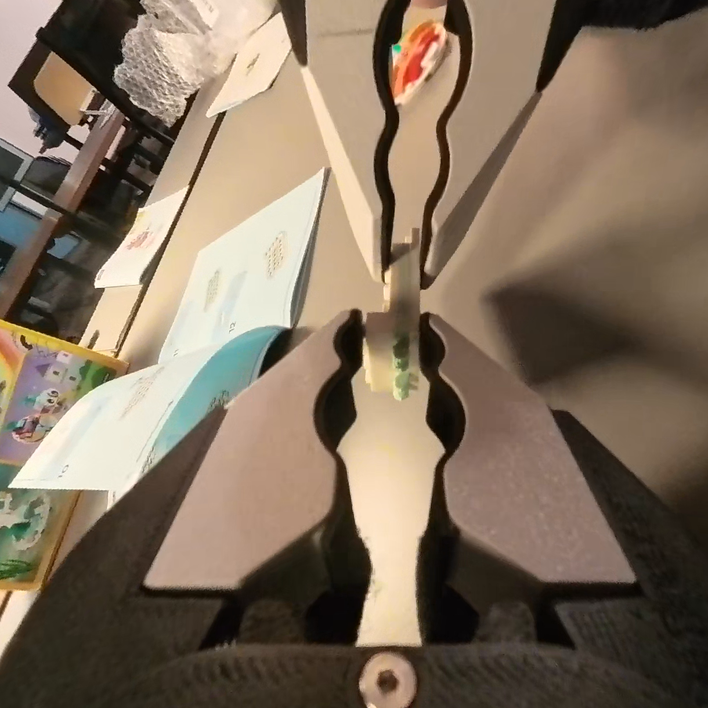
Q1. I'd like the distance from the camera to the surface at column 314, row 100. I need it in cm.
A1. 13.3 centimeters from the camera.

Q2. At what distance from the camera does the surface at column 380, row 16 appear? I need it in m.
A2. I'd say 0.121 meters.

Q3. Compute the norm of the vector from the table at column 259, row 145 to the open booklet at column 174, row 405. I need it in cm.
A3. Approximately 31.5 centimeters.

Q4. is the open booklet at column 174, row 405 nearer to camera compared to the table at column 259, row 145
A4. yes

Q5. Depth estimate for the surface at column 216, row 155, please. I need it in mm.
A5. It's roughly 537 millimeters from the lens.

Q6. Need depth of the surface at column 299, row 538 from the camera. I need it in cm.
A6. About 6.9 centimeters from the camera.

